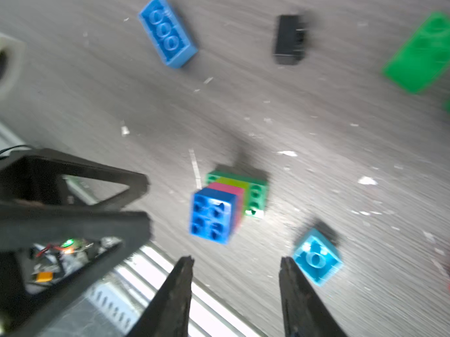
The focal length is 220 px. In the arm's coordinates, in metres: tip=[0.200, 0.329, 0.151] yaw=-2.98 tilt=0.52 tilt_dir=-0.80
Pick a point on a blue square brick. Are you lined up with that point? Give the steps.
Blue square brick: pixel (316, 255)
Spot straight below the gripper: (284, 188)
Error right in the picture ≈ 0.032 m
Error up in the picture ≈ -0.052 m
Picture right, in the arm's axes = (cos(yaw), sin(yaw)) = (cos(-2.98), sin(-2.98)) = (-0.987, -0.161)
Picture up, in the arm's axes = (-sin(yaw), cos(yaw)) = (0.161, -0.987)
Move = error right × picture right + error up × picture up = 0.032 × (-0.987, -0.161) + (-0.052) × (0.161, -0.987) = (-0.040, 0.046) m
New position = tip + move = (0.200, 0.329) + (-0.040, 0.046) = (0.160, 0.375) m
Length of the move = √((-0.040)² + 0.046²) = 0.061 m
Lined up (within 0.02 m)? 0.061 ≥ 0.02, so no
